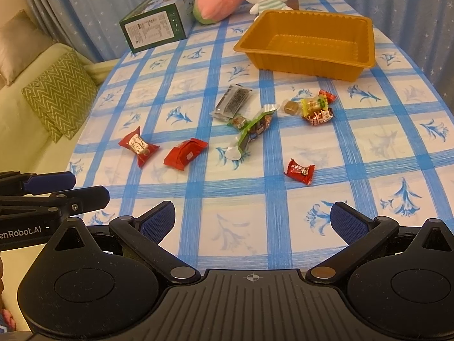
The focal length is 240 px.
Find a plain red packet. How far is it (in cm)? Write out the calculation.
Pixel: (185, 153)
Endpoints: (170, 167), (198, 139)
Apparent span = sqrt((198 - 170)**2 + (167 - 139)**2) = 40 px
Physical span ~ 6.3 cm
Distance = focal length * physical span / apparent span = 240 * 6.3 / 40 = 37.8 cm
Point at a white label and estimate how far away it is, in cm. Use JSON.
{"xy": [138, 145], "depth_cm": 38.3}
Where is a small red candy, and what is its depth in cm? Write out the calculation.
Pixel: (300, 170)
Endpoints: (286, 168), (313, 175)
Apparent span = sqrt((313 - 286)**2 + (175 - 168)**2) = 28 px
Physical span ~ 3.8 cm
Distance = focal length * physical span / apparent span = 240 * 3.8 / 28 = 32.6 cm
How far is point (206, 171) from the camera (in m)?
0.363
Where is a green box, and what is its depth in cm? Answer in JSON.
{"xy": [157, 24], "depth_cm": 62.5}
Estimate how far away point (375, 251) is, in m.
0.066
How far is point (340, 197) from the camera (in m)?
0.298
